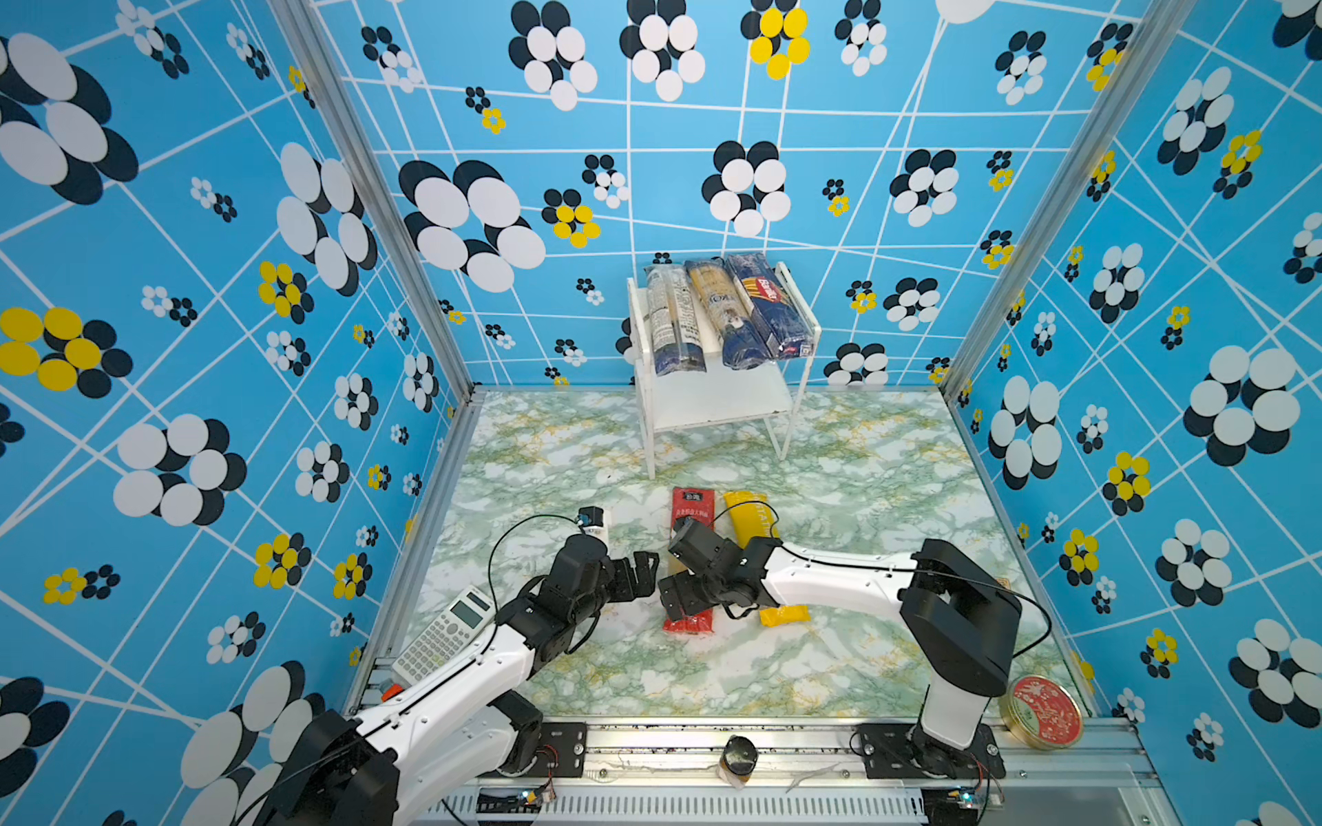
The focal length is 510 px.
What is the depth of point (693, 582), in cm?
78.5
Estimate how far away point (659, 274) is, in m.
0.903
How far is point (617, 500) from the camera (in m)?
1.034
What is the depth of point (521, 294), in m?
1.072
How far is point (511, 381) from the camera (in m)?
1.262
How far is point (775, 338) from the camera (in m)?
0.795
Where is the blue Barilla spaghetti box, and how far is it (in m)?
(770, 299), 0.831 m
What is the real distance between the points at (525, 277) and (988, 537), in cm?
105.3
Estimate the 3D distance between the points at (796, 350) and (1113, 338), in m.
0.509
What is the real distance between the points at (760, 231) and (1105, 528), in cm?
77.5
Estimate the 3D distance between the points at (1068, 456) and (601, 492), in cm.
86.2
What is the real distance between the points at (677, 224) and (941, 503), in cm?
75.7
